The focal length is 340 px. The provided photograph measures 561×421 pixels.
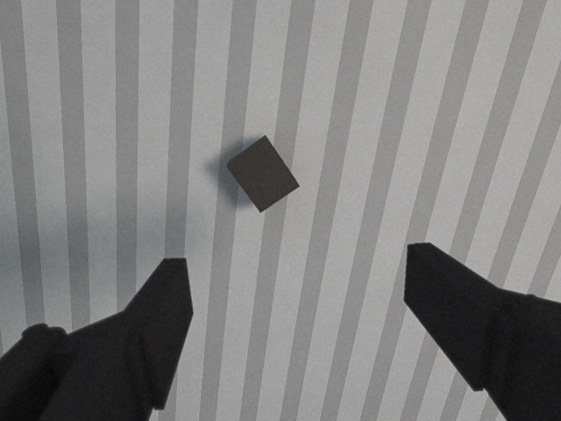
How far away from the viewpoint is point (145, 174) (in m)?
0.208

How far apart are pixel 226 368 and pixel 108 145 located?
0.181m

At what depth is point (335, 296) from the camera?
0.796ft

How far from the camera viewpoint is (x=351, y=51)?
0.648 feet

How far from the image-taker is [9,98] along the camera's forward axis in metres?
0.190

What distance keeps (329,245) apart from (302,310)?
53 millimetres

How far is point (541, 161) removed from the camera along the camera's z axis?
0.225m

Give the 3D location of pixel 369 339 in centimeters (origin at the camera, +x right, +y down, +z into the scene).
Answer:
(6.6, 9.6, 25.5)

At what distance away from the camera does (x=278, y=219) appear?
223 millimetres

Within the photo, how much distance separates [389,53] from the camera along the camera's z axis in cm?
19.9

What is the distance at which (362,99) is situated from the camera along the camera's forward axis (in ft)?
0.675

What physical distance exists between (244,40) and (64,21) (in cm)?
10.2

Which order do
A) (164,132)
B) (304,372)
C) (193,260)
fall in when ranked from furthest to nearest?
(304,372)
(193,260)
(164,132)

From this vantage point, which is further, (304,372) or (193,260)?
(304,372)

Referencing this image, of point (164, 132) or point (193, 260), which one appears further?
point (193, 260)

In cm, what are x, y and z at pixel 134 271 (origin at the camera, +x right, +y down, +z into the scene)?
(-10.1, 4.2, 22.6)

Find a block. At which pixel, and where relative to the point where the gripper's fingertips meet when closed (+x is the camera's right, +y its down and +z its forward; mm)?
(262, 174), offset (-16, -43, 82)

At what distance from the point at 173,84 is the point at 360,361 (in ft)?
0.773
